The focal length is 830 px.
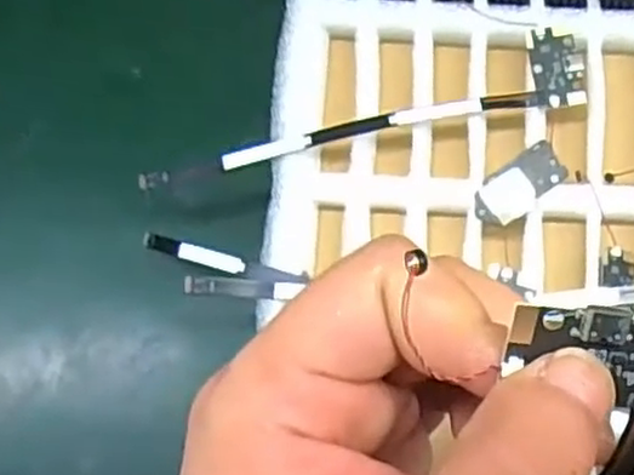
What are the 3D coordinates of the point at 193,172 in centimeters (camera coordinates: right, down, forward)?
(-5.8, -3.2, 44.1)

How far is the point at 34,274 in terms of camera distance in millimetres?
441

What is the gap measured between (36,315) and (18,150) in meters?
0.083

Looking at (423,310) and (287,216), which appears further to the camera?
(287,216)

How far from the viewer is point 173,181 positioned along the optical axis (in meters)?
0.440

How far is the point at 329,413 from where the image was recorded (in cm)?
16.3

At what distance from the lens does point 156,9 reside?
0.464 m

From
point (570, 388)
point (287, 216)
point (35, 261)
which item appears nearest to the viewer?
point (570, 388)

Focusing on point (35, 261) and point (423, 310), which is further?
point (35, 261)

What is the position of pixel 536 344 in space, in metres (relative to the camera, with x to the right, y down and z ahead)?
(0.041, 0.020, 0.149)

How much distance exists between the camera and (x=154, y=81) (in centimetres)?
45.6

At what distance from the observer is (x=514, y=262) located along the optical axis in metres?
0.327

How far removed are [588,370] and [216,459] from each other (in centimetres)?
7.2

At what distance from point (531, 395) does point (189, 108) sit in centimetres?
33.8

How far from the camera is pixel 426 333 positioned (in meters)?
0.156

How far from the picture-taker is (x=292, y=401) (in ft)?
0.524

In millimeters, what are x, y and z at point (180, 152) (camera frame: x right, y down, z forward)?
(-65, -42, 446)

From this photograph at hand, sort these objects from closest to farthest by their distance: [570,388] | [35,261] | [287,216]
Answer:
[570,388], [287,216], [35,261]

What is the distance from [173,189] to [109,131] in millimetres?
45

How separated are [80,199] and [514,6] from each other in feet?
0.759

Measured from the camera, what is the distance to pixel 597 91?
0.344 m

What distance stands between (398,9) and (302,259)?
0.385 feet
